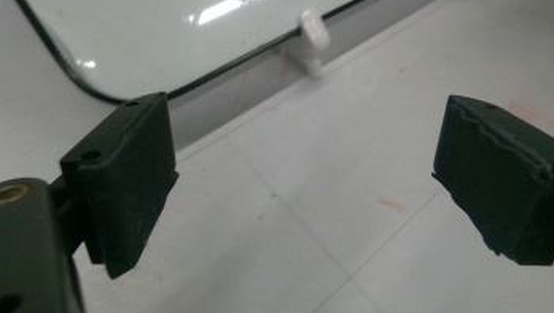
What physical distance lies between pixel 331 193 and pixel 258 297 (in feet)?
0.193

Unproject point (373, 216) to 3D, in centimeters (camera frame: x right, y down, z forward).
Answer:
(4.6, 2.9, 16.4)

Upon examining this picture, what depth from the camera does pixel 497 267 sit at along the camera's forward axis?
6.08 inches

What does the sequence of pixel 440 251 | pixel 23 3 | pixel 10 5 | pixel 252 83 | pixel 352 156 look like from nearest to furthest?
pixel 23 3, pixel 440 251, pixel 352 156, pixel 252 83, pixel 10 5

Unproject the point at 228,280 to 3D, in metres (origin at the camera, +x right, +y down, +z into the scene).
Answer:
(-0.020, 0.051, 0.145)

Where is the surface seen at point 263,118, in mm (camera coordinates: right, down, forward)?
(-7, -21, 190)

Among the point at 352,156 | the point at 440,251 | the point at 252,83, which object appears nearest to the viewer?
the point at 440,251

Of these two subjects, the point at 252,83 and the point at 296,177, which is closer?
the point at 296,177

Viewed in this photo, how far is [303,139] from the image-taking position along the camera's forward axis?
0.184 metres

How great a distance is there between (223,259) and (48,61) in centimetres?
16.3

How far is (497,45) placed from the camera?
0.235 metres

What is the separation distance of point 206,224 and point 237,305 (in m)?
0.037

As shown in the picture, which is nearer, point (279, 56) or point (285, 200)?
point (285, 200)

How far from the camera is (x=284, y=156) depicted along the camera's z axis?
0.178 m

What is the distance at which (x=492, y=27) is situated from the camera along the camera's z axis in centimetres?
24.6

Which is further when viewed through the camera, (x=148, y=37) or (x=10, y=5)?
(x=10, y=5)

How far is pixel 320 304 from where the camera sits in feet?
0.468

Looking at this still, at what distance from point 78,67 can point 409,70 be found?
0.599ft

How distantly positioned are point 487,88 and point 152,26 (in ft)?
0.650

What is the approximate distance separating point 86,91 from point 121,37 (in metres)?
0.027

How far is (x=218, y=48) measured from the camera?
0.547ft

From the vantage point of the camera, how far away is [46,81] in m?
0.198

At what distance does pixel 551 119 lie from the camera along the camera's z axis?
20.2cm
